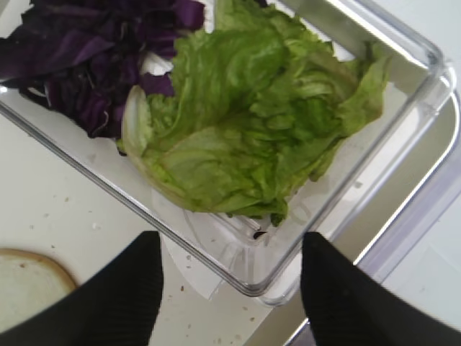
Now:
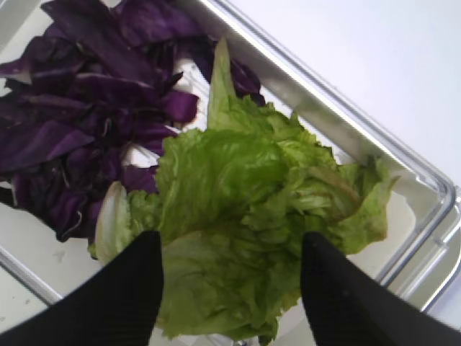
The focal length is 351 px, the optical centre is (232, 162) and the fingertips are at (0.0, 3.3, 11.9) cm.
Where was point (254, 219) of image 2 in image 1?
[261, 106]
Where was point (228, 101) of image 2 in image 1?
[232, 4]
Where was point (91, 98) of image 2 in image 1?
[107, 4]
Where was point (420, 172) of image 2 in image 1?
[411, 48]
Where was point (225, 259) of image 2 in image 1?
[237, 150]
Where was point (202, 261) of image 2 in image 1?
[217, 151]
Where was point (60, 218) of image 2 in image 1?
[89, 120]
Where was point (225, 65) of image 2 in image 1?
out of view
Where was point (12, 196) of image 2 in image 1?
[46, 98]
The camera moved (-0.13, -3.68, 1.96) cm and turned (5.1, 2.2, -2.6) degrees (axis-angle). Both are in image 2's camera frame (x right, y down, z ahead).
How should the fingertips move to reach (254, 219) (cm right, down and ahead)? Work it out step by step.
Match in image 1: (261, 106)
Lens distortion: small
With the camera's turn undone = (261, 106) rotated by (-5.1, -2.2, 2.6) degrees = (249, 139)
Disparity in y = 139 - 219 = -80 px
Pixels from centre = 139 - 162 = -23 px
Depth = (focal length * move down - pixels from centre * move ahead) / disparity = (351 * (-3.68) - (-23) * 1.96) / (-80) = (-1291.68 - (-45.08)) / (-80) = -1246.6 / (-80) = 15.6 cm
Right of the camera = (x - centre x) * depth / focal length = (254 - 232) * 15.6 / 351 = 1.0 cm
Down from the camera = (y - centre y) * depth / focal length = (219 - 162) * 15.6 / 351 = 2.5 cm
Offset = (right, down, depth) - fingertips = (1.0, 2.5, 15.6) - (0.0, 3.3, 11.9) = (1.0, -0.8, 3.7) cm
Would closing now pinch that exact spot? no
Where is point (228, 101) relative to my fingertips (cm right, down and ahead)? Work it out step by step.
Match in image 1: (232, 4)
Lens distortion: small
With the camera's turn undone = (232, 4) rotated by (-5.1, -2.2, 2.6) degrees = (225, 40)
Disparity in y = 40 - 101 = -61 px
Pixels from centre = 40 - 162 = -122 px
Depth = (focal length * move down - pixels from centre * move ahead) / disparity = (351 * (-3.68) - (-122) * 1.96) / (-61) = (-1291.68 - (-239.12)) / (-61) = -1052.56 / (-61) = 17.3 cm
Right of the camera = (x - centre x) * depth / focal length = (228 - 232) * 17.3 / 351 = -0.2 cm
Down from the camera = (y - centre y) * depth / focal length = (101 - 162) * 17.3 / 351 = -3.0 cm
Offset = (right, down, depth) - fingertips = (-0.2, -3.0, 17.3) - (0.0, 3.3, 11.9) = (-0.2, -6.3, 5.4) cm
Would closing now pinch that exact spot? no
